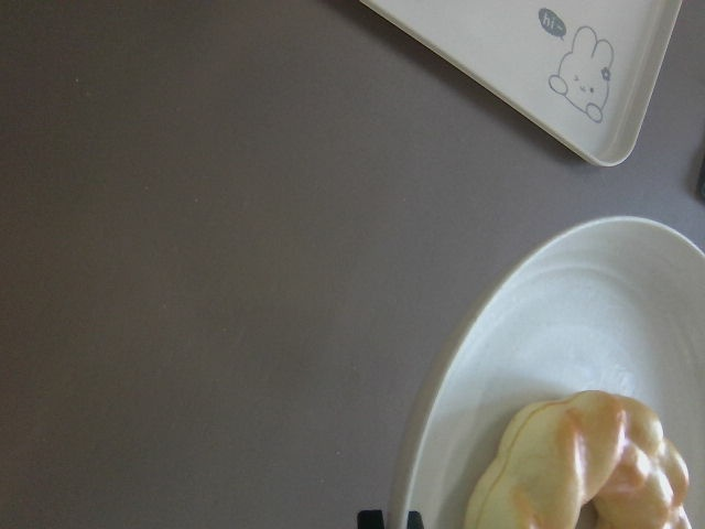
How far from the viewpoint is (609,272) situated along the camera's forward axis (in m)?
0.21

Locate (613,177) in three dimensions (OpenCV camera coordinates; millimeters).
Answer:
(206, -71, 406)

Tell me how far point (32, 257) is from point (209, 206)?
0.09 meters

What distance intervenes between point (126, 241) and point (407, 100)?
0.19 metres

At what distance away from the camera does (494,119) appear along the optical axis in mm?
356

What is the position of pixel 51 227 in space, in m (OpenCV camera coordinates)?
(-0.147, -0.019, 0.248)

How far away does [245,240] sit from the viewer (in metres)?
0.29

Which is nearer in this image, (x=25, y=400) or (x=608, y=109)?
(x=25, y=400)

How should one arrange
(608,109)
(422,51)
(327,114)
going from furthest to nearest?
(608,109), (422,51), (327,114)

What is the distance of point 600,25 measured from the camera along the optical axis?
0.39 m

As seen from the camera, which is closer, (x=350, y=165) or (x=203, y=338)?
(x=203, y=338)

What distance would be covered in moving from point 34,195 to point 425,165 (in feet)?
0.73

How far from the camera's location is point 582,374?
20.7 cm

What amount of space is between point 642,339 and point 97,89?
0.28 metres

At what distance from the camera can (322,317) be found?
1.013ft

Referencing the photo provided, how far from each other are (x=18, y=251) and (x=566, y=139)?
352 millimetres

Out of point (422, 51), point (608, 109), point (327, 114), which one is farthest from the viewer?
point (608, 109)

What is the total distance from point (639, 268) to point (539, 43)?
227mm

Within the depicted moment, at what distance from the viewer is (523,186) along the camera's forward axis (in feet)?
1.21

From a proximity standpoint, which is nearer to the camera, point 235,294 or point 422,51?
point 235,294

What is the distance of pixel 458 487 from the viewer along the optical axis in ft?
0.58

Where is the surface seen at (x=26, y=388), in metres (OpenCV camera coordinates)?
(-0.158, 0.058, 0.247)

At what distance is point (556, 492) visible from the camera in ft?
0.53
